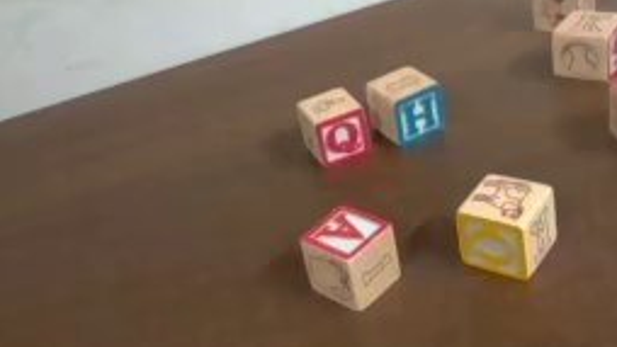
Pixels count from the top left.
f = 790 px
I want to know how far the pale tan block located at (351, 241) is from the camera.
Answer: 34.1cm
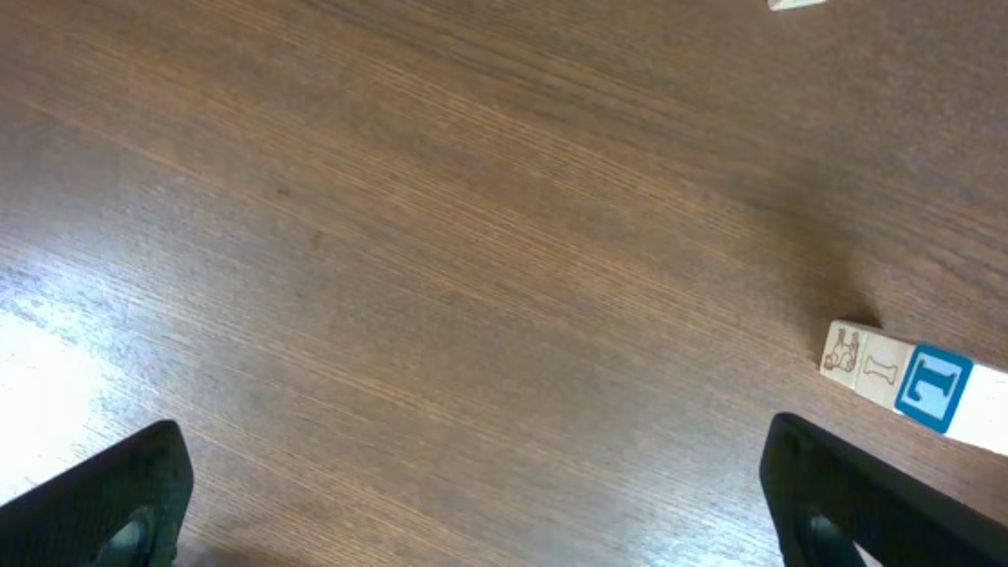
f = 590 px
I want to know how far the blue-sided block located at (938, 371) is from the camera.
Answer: 23.2cm
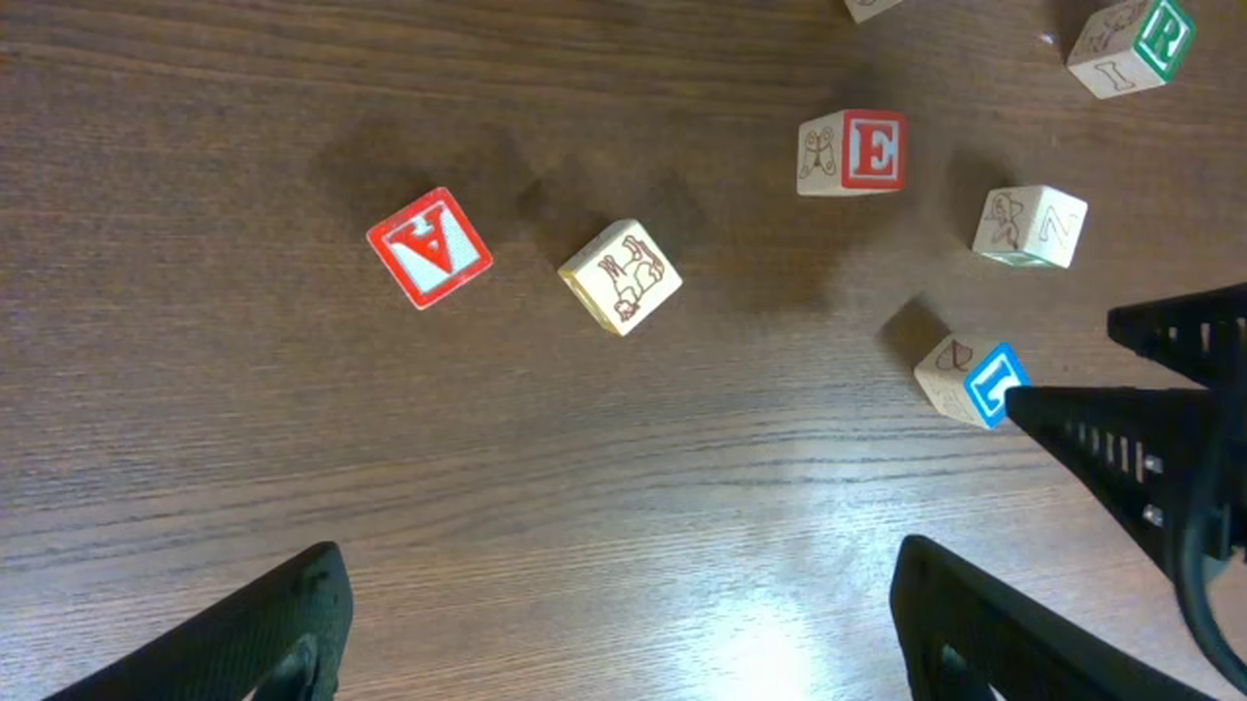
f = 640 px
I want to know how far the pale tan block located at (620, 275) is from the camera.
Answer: 22.5cm
